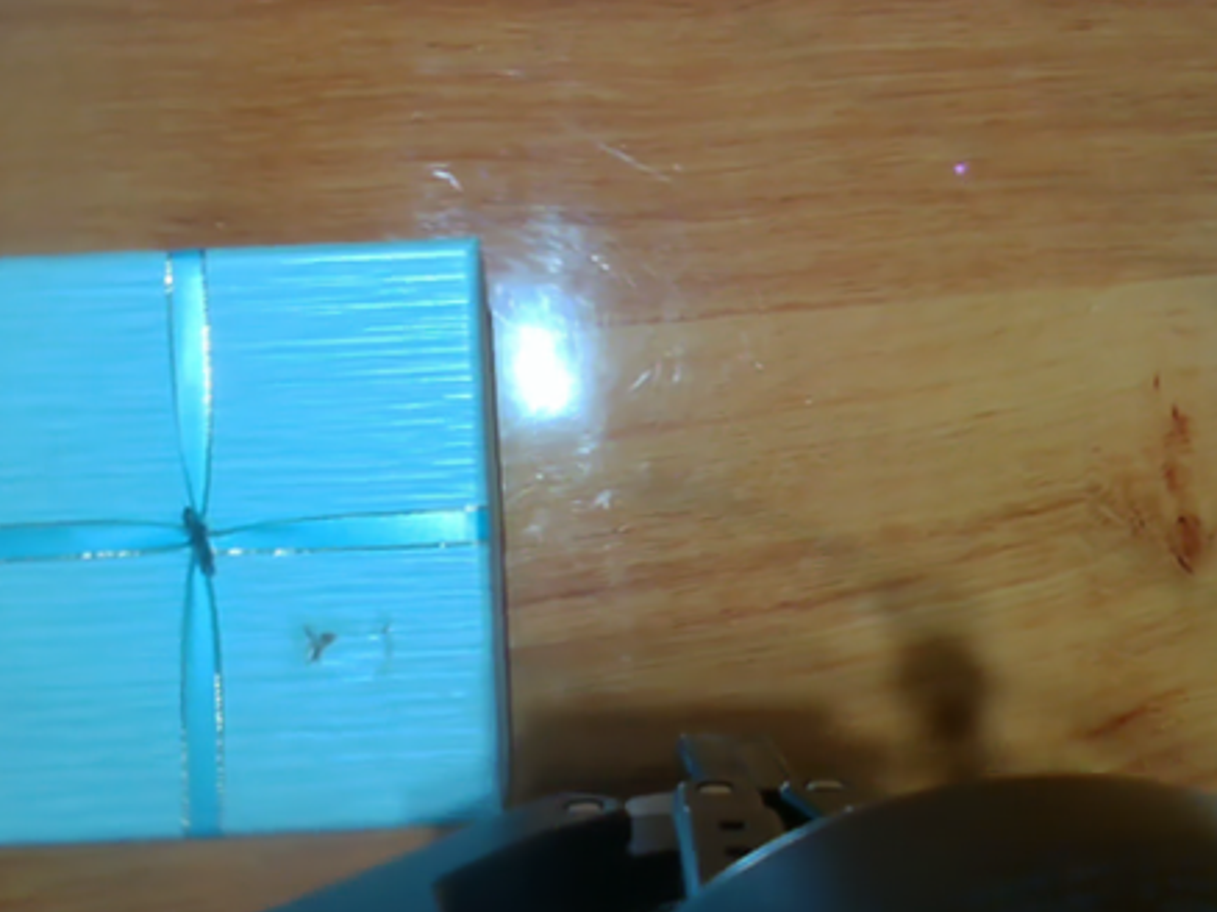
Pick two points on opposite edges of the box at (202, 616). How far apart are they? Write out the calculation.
Physical size ≈ 14.9 cm
Edge pixels: (189, 251), (211, 834)
Size in pixels = √((211 - 189)² + (834 - 251)²) = 583 px
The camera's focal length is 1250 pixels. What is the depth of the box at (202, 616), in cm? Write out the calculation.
Depth = focal length × physical size / size in pixels = 1250 × 14.9 / 583 = 31.9 cm
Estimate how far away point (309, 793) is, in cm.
31.9
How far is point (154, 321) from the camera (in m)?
0.322
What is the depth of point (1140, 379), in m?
0.395
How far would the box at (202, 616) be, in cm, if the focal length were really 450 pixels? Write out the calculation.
Depth = focal length × physical size / size in pixels = 450 × 14.9 / 583 = 11.5 cm
